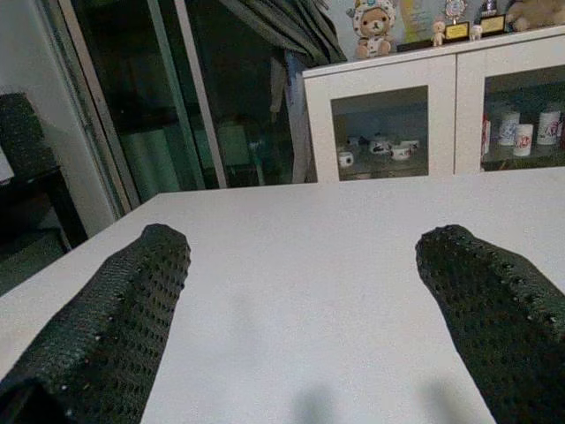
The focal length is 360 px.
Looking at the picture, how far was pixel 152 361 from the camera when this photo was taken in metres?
0.077

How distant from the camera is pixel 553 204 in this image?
398 mm

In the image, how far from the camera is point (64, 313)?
0.063 metres

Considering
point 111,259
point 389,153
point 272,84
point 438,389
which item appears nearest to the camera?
point 111,259

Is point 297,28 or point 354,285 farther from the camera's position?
point 297,28

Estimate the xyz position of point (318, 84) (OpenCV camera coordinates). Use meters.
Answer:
(0.097, -0.312, 0.895)

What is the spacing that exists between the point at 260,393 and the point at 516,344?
0.670ft

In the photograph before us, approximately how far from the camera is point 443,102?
0.842 meters

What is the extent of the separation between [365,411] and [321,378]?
37 mm

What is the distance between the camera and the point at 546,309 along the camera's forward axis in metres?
0.062

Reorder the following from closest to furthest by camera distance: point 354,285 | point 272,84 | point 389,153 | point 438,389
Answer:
point 438,389 < point 354,285 < point 389,153 < point 272,84

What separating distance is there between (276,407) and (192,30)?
52.92 inches

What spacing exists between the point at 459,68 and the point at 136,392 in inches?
36.70

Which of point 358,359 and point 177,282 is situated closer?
point 177,282

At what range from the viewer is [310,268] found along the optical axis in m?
0.373

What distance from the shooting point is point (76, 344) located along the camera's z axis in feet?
0.186

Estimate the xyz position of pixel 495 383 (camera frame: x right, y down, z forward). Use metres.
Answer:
(0.045, 0.036, 0.074)

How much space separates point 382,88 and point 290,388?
789 mm

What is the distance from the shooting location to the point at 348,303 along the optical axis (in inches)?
12.09

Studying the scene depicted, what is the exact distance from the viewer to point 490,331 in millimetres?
74

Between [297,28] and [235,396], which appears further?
[297,28]

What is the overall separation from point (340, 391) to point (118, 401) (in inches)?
7.59

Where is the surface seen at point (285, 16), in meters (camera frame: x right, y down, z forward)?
(0.019, -0.595, 1.100)
